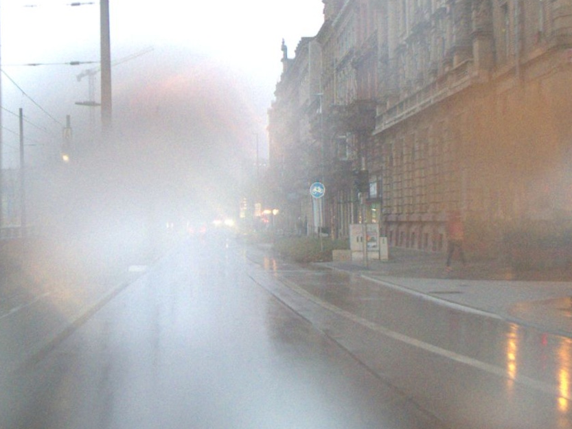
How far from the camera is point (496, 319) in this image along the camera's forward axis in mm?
19070

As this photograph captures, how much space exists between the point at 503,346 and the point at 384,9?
48.3 metres

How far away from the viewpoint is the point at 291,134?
152 ft

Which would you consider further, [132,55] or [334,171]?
[334,171]

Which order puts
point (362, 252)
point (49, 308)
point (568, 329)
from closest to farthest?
point (49, 308), point (568, 329), point (362, 252)

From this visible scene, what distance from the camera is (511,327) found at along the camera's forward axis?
19.1 m

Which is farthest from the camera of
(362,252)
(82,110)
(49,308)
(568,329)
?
(362,252)

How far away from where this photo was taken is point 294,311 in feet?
151

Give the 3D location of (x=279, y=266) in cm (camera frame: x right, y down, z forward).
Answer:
(-26, 208, 4620)

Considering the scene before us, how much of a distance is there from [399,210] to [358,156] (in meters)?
15.7

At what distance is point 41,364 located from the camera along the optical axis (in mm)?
11499

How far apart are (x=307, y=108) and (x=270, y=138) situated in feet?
6.47

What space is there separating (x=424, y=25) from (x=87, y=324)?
128 feet

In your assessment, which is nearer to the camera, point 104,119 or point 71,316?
point 71,316

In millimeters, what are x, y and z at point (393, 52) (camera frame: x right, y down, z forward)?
(5868, -8519, 61555)

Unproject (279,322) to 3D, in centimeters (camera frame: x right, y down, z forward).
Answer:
(-30, 427, 4608)

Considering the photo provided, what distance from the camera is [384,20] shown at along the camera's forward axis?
65.4m

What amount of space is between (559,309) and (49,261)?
337 inches

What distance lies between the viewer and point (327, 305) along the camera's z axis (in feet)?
151

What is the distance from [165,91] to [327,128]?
1484 centimetres

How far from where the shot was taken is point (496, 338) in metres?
19.1

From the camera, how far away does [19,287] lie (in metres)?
14.2
